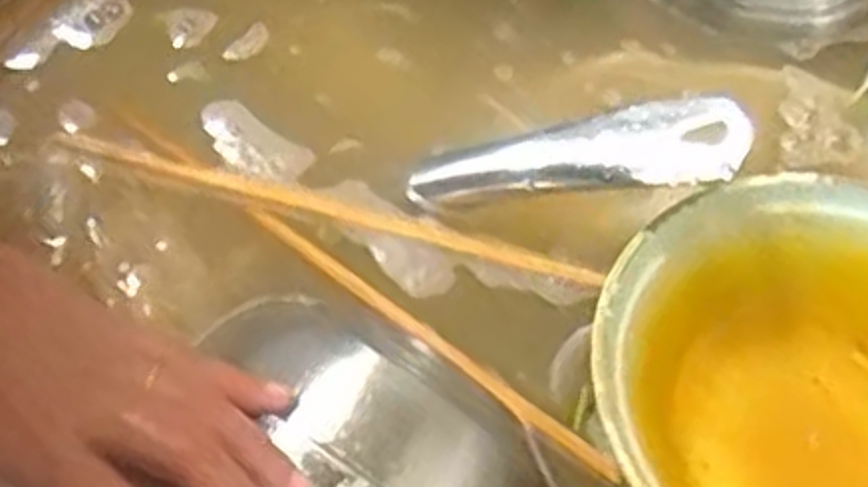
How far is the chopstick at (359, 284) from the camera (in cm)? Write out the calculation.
Edges: (121, 116), (619, 481)
Physical size ≈ 25.7 cm
Size in the image = sqrt((619 - 121)^2 + (481 - 116)^2) = 617 px
Focal length ≈ 1190 px
Depth = focal length * physical size / size in the image = 1190 * 25.7 / 617 = 49.6 cm
